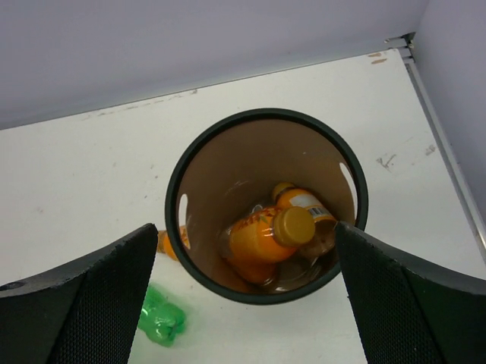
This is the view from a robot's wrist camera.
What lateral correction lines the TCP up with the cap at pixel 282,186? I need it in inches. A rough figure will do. Right by 2 inches
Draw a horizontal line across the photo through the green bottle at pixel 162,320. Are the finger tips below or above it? Above
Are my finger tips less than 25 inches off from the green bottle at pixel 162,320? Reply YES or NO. YES
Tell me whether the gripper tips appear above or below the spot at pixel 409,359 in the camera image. Above
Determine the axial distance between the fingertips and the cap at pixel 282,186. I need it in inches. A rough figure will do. About 8 inches
